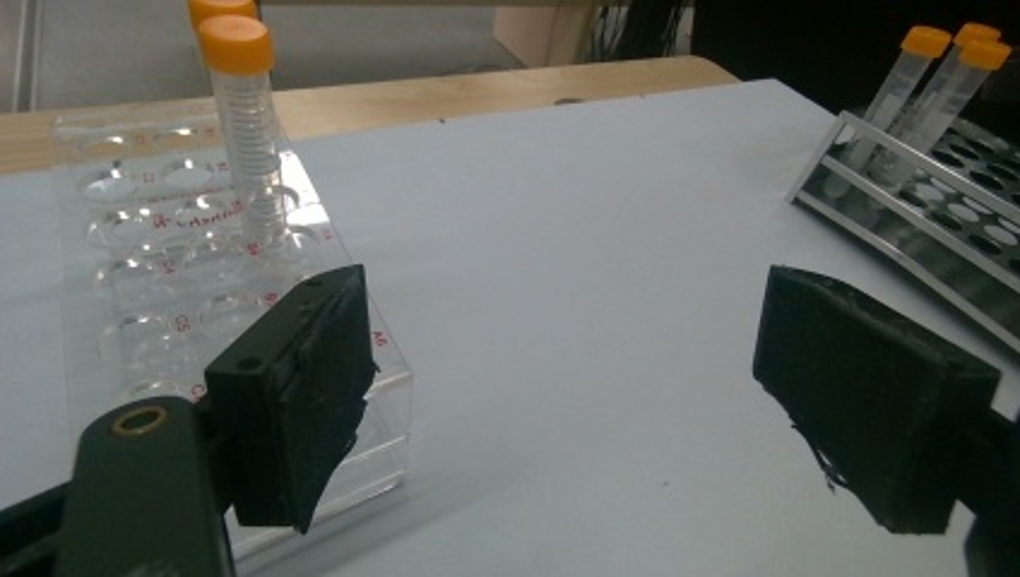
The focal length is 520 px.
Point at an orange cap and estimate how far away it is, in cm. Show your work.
Location: (234, 42)
Edges: (200, 44), (270, 44)
Size in the image = 270 - 200 = 70 px
Physical size ≈ 2.1 cm
Distance = focal length · physical size / size in the image = 520 · 2.1 / 70 = 15.6 cm
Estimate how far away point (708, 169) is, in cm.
40.2
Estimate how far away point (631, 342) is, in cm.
26.5
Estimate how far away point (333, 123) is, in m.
0.391
